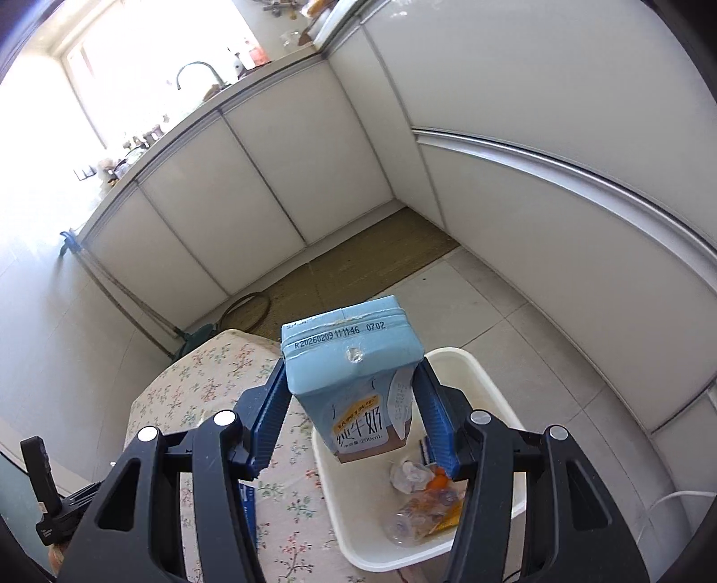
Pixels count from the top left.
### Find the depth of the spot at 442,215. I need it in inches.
about 28.5 inches

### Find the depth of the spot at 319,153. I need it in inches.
about 34.8 inches

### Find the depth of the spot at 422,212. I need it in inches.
about 33.9 inches

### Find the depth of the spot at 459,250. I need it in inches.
about 32.3 inches

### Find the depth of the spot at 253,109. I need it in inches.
about 28.5 inches

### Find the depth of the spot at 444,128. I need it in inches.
about 17.3 inches

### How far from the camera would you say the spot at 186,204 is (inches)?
about 32.8 inches

